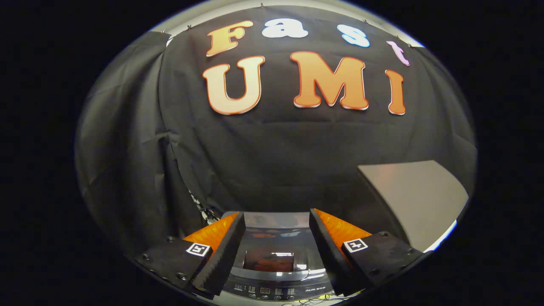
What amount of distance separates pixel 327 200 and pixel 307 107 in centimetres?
66.2

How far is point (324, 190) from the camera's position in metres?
0.772

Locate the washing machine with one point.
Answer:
(276, 272)

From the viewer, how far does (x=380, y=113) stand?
1.754 feet

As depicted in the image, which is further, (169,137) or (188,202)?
(188,202)

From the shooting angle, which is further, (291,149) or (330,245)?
(291,149)

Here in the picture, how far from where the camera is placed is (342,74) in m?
0.476

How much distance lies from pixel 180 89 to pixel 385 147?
1.278 metres

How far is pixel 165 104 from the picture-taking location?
558mm

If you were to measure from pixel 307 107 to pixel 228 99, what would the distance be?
0.386m

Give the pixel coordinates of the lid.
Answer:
(274, 244)

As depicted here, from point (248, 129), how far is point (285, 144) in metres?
0.204

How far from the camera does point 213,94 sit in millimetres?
595

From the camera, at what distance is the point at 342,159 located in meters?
0.674

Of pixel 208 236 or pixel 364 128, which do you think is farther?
pixel 364 128

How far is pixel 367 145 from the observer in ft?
2.038

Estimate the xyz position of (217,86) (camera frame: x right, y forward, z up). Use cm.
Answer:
(-29.8, 57.3, 40.2)

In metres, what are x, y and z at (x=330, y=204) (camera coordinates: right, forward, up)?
(0.366, 0.820, -0.382)

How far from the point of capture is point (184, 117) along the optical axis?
2.123 feet
